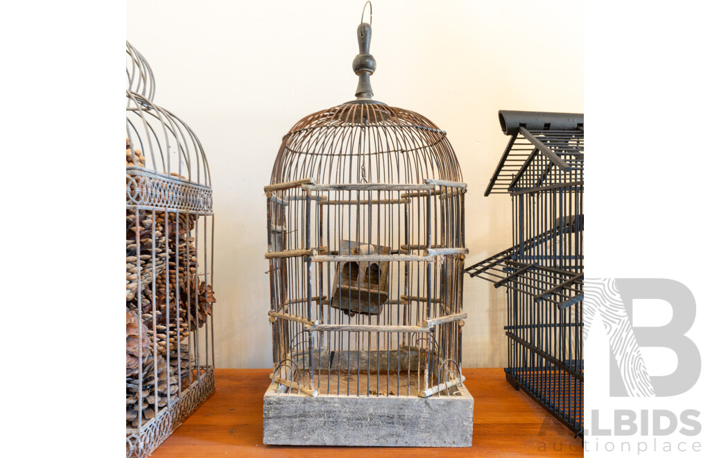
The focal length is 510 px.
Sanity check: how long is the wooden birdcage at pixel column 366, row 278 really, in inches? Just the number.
24.4
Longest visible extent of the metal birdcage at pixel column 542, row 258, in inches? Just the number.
18.1
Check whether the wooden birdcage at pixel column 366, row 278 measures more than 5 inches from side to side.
Yes
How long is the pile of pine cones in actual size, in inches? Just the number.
13.3
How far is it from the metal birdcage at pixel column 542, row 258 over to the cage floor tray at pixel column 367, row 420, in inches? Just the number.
13.4
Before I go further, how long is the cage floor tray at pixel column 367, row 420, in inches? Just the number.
10.3
